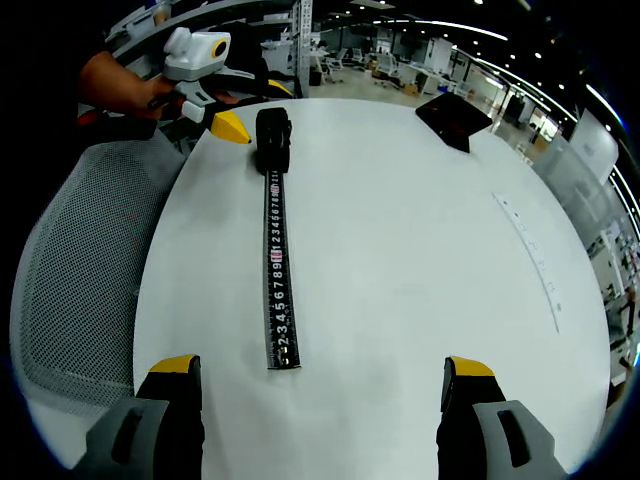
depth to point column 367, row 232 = 23 centimeters
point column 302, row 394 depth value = 14 centimeters
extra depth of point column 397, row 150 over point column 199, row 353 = 18 centimeters
